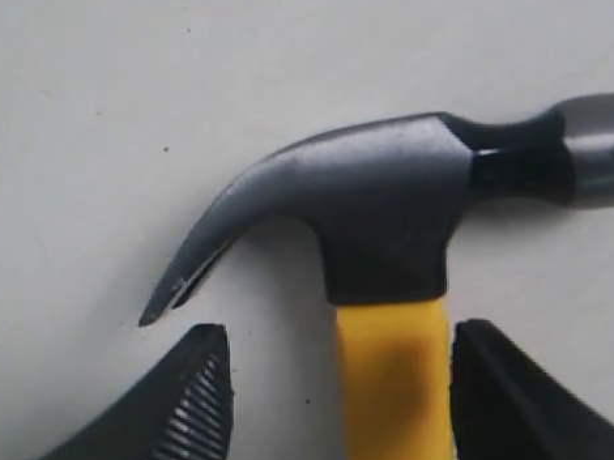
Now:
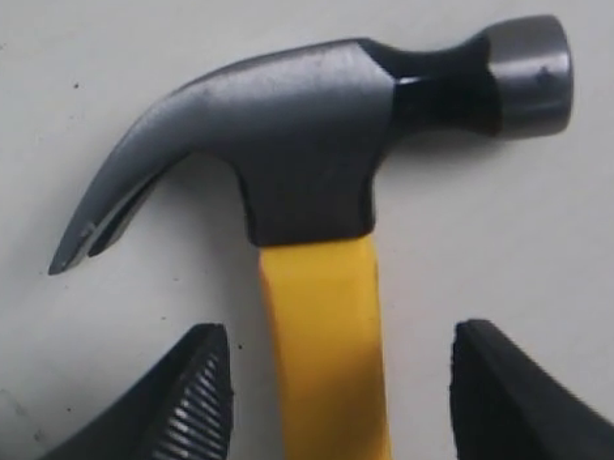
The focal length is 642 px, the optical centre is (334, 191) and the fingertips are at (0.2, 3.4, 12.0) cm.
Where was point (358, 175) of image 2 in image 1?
[435, 239]
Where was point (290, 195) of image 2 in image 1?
[369, 256]
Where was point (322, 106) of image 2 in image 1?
[401, 173]
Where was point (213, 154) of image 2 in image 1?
[295, 216]
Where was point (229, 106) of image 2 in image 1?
[313, 172]
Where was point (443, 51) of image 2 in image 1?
[519, 125]
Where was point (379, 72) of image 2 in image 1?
[457, 144]
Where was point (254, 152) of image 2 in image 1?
[335, 214]
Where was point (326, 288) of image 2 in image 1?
[399, 347]
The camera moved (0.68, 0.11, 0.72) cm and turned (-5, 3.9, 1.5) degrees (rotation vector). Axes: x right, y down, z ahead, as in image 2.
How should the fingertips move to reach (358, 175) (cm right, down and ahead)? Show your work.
Match in image 1: (435, 239)
Lens distortion: small
Without the rotation = (435, 239) rotated by (5, -3.9, -1.5) degrees = (391, 181)
Shift in x = 391 - 358 = 33 px
Pixels from centre = 391 - 334 = 57 px
Depth = (focal length · move right - pixels from centre · move ahead) / shift = (642 · 0.68 - 57 · 0.72) / 33 = (436.56 - 41.04) / 33 = 395.52 / 33 = 12.0 cm
Right of the camera = (x - centre x) · depth / focal length = (358 - 334) · 12.0 / 642 = 0.4 cm
Down from the camera = (y - centre y) · depth / focal length = (175 - 191) · 12.0 / 642 = -0.3 cm
Offset = (right, down, depth) - fingertips = (0.4, -0.3, 12.0) - (0.2, 3.4, 12.0) = (0.2, -3.7, 0.0) cm
Would closing now pinch that exact spot? no
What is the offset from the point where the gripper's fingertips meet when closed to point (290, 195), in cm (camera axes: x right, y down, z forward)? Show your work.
Match in image 1: (369, 256)
Lens distortion: small
Without the rotation = (369, 256) rotated by (5, -3.9, -1.5) degrees = (326, 199)
Shift in x = 326 - 290 = 36 px
Pixels from centre = 326 - 334 = -8 px
Depth = (focal length · move right - pixels from centre · move ahead) / shift = (642 · 0.68 - (-8) · 0.72) / 36 = (436.56 - (-5.76)) / 36 = 442.32 / 36 = 12.3 cm
Right of the camera = (x - centre x) · depth / focal length = (290 - 334) · 12.3 / 642 = -0.8 cm
Down from the camera = (y - centre y) · depth / focal length = (195 - 191) · 12.3 / 642 = 0.1 cm
Offset = (right, down, depth) - fingertips = (-0.8, 0.1, 12.3) - (0.2, 3.4, 12.0) = (-1.0, -3.3, 0.3) cm
Would closing now pinch that exact spot? no
